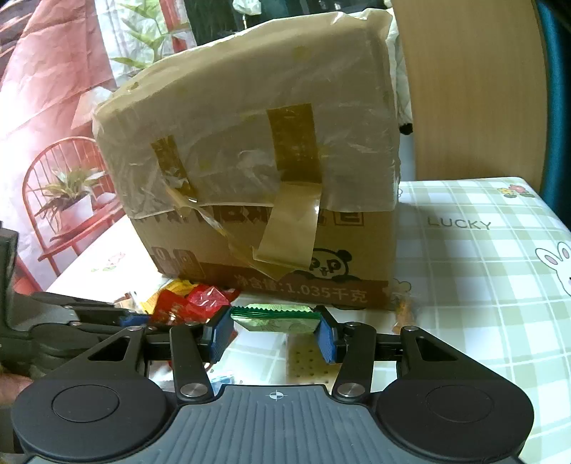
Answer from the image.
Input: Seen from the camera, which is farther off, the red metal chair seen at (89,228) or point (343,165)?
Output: red metal chair seen at (89,228)
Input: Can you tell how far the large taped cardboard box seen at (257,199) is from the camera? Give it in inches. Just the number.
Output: 7.7
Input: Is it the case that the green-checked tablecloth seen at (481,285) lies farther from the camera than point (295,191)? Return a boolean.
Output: true
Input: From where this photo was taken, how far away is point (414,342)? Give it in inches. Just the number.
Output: 3.0
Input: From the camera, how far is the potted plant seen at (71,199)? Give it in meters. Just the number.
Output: 0.792
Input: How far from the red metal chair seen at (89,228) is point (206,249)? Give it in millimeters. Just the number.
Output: 911
